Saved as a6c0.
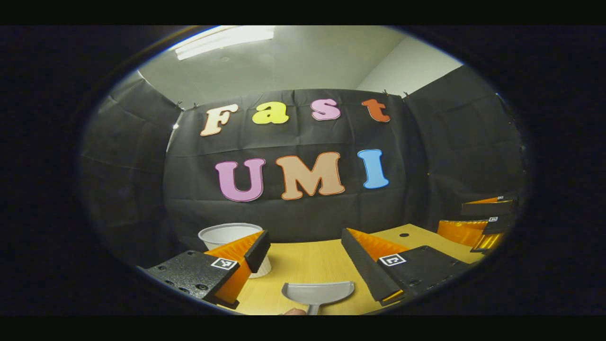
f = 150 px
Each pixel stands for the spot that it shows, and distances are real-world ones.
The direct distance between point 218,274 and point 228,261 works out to 0.6 inches.
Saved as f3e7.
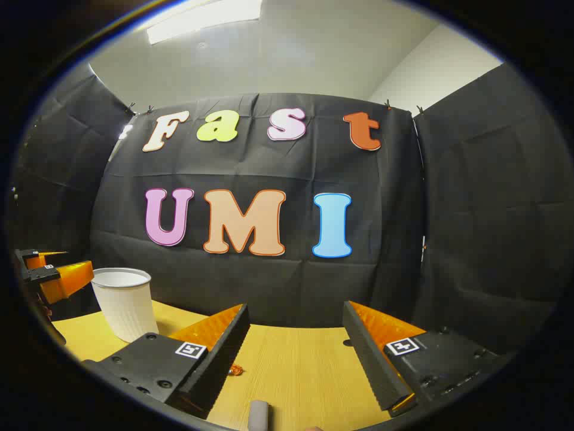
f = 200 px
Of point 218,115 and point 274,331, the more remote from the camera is point 218,115.
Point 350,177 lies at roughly 31.9 inches from the camera.
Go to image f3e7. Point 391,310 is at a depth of 27.6 inches.
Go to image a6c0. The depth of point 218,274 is 2.0 inches.
